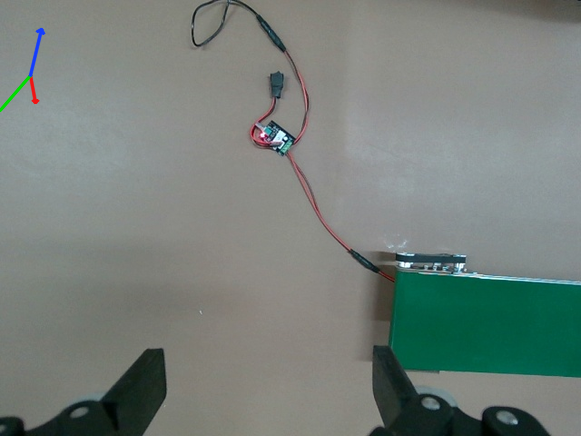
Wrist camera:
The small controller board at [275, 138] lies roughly 17.2 inches from the fingertips.
